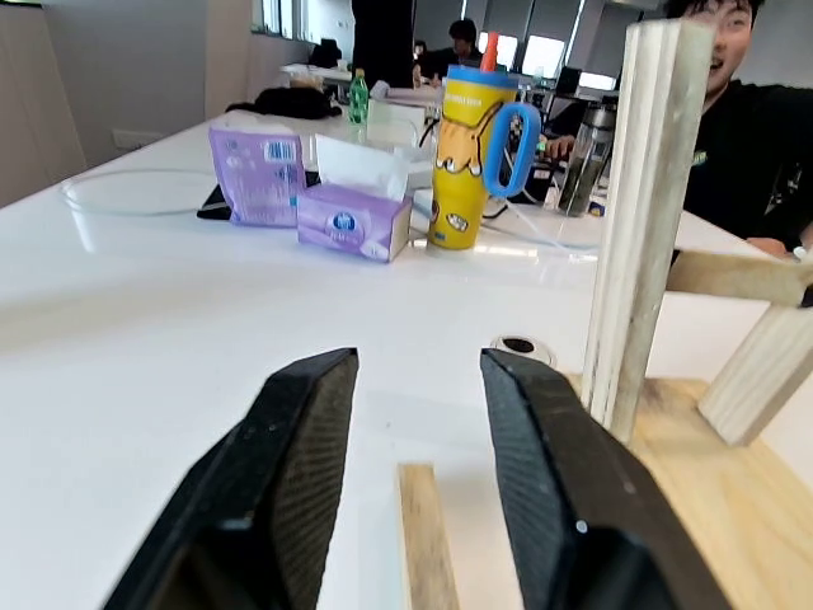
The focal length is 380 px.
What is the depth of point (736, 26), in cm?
79.0
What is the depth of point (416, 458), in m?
0.232
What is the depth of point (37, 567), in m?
0.161
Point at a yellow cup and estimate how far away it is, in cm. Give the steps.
Pixel: (478, 108)
Edges: (437, 155), (530, 168)
Size in the image = √((530 - 437)² + (168 - 155)²) = 94 px
Real size ≈ 11.3 cm
Distance = focal length × real size / size in the image = 380 × 11.3 / 94 = 45.7 cm
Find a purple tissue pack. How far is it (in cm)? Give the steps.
Pixel: (258, 165)
Edges: (253, 225), (259, 134)
Size in the image = √((259 - 253)² + (225 - 134)²) = 91 px
Real size ≈ 10.7 cm
Distance = focal length × real size / size in the image = 380 × 10.7 / 91 = 44.7 cm
